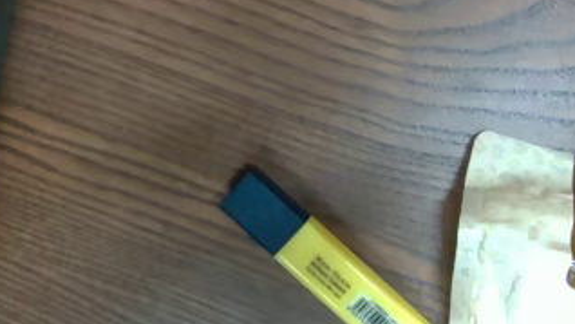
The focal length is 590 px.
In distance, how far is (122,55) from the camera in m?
0.27

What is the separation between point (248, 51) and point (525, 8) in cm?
12.0

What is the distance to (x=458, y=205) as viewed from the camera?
0.26 metres

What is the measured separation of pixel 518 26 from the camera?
0.25m

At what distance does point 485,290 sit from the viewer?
0.24 m

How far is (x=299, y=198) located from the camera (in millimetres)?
266

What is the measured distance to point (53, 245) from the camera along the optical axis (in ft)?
0.92

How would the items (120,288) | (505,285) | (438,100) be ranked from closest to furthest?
(505,285), (438,100), (120,288)

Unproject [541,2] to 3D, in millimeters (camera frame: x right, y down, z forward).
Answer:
(107, -67, 249)

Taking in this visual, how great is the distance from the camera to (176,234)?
0.896 feet

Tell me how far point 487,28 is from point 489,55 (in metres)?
0.01

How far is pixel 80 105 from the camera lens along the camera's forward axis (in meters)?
0.27

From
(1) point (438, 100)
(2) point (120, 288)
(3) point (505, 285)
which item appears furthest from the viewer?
(2) point (120, 288)

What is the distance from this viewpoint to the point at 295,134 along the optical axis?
0.26 m

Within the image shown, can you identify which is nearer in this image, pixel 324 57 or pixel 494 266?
pixel 494 266

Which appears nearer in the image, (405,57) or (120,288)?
(405,57)

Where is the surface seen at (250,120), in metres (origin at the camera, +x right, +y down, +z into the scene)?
(-0.016, -0.018, 0.266)

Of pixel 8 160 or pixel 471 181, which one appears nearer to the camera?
pixel 471 181

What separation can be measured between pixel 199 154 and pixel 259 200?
0.04 meters

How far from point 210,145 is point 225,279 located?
62 millimetres

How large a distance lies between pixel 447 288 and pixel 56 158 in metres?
0.19

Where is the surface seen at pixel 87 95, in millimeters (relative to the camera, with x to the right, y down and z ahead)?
(-91, -30, 273)
